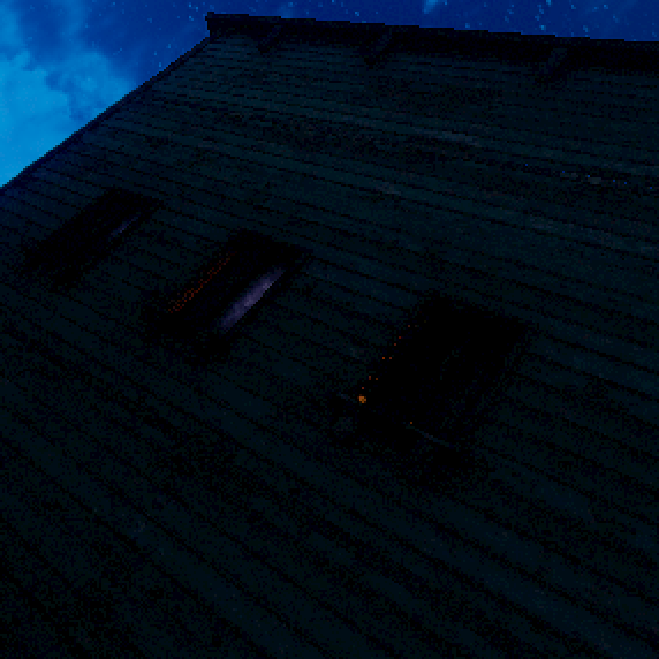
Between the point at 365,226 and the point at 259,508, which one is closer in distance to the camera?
the point at 259,508

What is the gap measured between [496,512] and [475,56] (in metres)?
5.93

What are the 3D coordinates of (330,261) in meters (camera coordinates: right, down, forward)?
(-0.01, -0.62, 6.79)

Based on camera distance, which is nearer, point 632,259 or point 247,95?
point 632,259

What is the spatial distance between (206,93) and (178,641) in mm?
7035

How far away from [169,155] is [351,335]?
3778 millimetres

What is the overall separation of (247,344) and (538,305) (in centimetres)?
225

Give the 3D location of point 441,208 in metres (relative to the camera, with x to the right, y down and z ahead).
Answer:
(1.00, -1.14, 7.09)

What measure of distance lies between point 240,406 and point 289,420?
40 cm

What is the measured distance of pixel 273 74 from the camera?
9604 millimetres

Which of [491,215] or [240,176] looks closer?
[491,215]

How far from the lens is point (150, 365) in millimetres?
6216

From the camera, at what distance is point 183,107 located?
30.8 ft

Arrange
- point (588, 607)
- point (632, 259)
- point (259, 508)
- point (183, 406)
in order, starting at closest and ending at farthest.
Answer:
point (588, 607), point (259, 508), point (183, 406), point (632, 259)

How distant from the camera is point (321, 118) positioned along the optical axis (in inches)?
337

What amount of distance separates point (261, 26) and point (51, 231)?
4.86m

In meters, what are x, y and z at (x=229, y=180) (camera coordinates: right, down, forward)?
(-1.09, -1.62, 7.95)

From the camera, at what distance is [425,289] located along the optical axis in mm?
6394

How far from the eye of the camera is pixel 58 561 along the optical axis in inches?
200

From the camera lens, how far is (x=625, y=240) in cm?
648

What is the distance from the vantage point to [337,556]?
194 inches

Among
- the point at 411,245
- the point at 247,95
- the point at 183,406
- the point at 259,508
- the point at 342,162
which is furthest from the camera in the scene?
the point at 247,95

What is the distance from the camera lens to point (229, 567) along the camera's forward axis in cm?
494
